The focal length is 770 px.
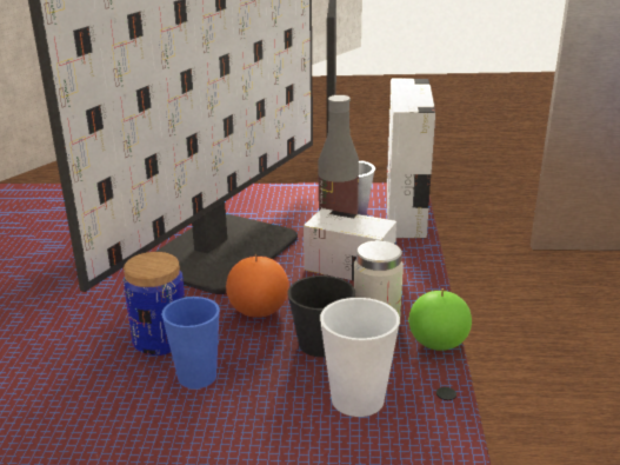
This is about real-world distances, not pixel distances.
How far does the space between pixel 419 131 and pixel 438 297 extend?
0.314 meters

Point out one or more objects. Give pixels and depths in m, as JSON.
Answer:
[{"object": "box", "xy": [410, 155], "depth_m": 1.171}, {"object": "jar", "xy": [151, 297], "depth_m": 0.902}, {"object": "cup", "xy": [359, 357], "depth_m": 0.795}]

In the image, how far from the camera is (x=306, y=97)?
1.324m

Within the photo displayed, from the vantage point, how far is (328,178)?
114.4cm

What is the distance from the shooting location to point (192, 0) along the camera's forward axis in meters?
1.002

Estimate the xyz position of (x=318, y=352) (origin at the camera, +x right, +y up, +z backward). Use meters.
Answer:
(0.010, -0.147, -0.938)

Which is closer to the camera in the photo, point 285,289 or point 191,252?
point 285,289

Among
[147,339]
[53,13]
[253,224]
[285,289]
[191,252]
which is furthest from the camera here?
[253,224]

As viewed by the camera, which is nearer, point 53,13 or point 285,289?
point 53,13

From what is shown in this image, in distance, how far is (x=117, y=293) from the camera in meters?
1.084

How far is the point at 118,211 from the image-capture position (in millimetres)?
953

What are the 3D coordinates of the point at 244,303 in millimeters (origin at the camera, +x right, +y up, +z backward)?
(-85, -91, -988)

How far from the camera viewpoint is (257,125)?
120.3cm

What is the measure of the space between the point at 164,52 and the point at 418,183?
437mm

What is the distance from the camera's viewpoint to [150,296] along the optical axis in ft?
2.957

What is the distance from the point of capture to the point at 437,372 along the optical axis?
0.914 m

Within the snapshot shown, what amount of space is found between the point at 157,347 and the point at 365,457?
0.301m

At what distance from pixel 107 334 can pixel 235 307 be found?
0.172 m
